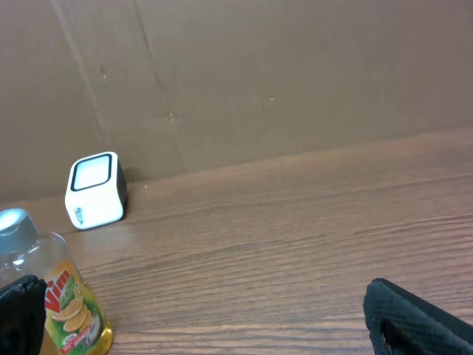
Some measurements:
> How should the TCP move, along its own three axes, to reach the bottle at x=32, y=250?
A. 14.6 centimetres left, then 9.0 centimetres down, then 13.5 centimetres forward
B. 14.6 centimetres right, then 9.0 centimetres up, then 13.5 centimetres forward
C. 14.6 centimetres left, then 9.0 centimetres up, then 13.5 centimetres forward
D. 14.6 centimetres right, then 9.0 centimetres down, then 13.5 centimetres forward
A
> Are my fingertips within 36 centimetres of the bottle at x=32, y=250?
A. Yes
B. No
A
